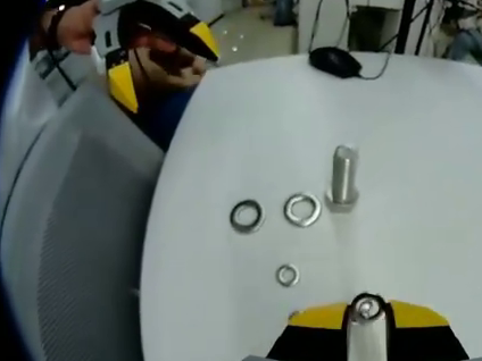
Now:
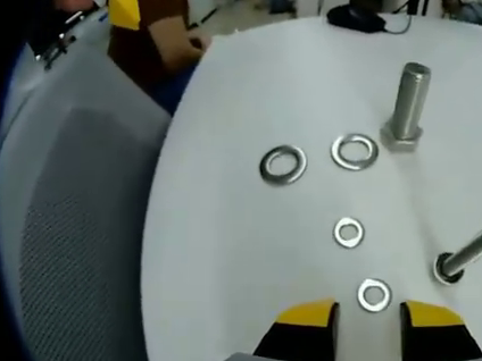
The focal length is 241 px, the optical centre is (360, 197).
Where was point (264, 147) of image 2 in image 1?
[235, 198]
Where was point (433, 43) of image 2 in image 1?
[404, 89]
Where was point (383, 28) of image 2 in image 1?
[358, 74]
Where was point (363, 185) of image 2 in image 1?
[305, 239]
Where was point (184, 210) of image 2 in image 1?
[174, 243]
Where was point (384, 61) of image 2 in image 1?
[349, 114]
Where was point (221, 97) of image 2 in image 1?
[205, 142]
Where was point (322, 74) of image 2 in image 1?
[290, 127]
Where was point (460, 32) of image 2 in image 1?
[438, 73]
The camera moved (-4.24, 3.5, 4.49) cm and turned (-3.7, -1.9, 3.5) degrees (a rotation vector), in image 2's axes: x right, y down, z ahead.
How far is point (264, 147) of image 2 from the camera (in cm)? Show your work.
Match in image 1: (235, 198)
Lens distortion: too large to triangulate
Depth ≈ 18.2 cm
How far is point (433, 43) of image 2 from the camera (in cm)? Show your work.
Match in image 1: (404, 89)
Lens distortion: too large to triangulate
Depth ≈ 31.6 cm
